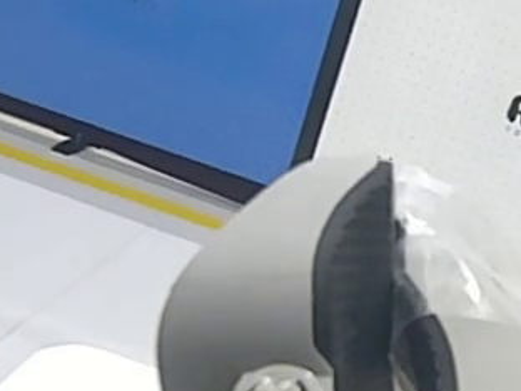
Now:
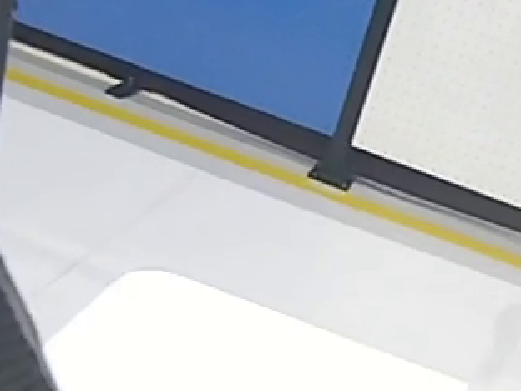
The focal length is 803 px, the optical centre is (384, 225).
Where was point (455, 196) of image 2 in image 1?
hidden
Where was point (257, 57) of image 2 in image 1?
[208, 111]
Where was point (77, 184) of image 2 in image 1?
[24, 241]
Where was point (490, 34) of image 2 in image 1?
[436, 87]
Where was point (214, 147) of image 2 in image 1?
[165, 201]
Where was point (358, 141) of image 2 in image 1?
hidden
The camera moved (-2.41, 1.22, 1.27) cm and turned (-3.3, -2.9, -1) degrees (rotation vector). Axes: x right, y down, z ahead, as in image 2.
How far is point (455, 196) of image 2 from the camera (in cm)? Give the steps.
Same point in image 1: hidden, so can't triangulate
Depth by eye ≈ 250.1 cm
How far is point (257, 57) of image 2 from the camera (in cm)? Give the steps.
Same point in image 1: (208, 111)
Lens distortion: small
With the camera's turn undone = (208, 111) rotated by (3.3, 2.9, 1) degrees = (251, 62)
Shift in x = 251 − 257 = -6 px, too small to triangulate
Depth by eye ≈ 245.5 cm
